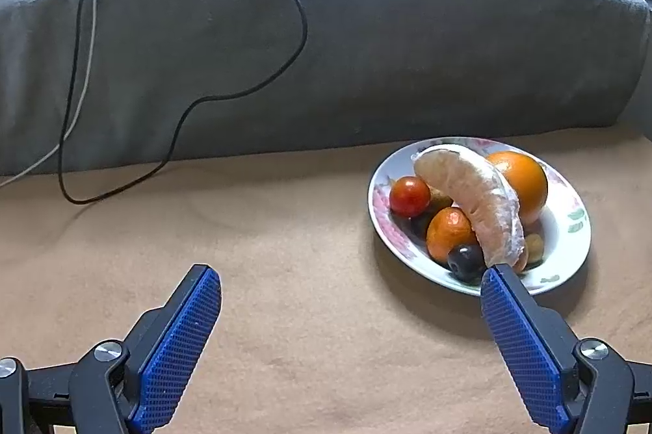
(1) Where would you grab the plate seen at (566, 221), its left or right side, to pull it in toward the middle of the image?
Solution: left
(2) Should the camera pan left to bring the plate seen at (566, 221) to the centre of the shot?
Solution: no
